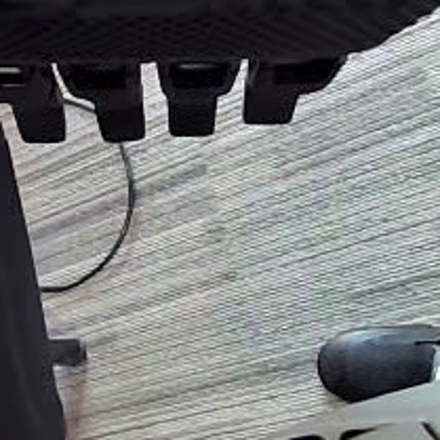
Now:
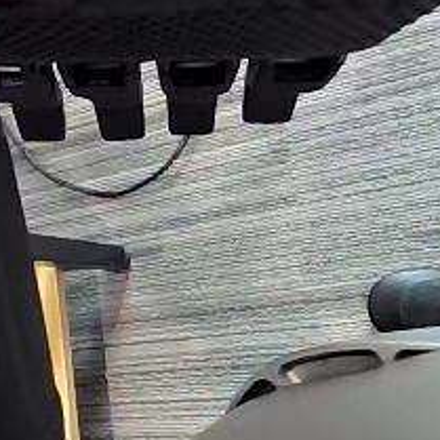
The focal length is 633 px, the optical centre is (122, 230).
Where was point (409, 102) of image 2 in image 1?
[325, 174]
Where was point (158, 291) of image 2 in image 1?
[118, 379]
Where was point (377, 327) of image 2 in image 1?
[330, 390]
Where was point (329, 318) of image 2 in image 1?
[284, 387]
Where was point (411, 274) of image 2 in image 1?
[354, 335]
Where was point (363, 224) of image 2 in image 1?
[302, 291]
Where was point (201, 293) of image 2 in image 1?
[159, 377]
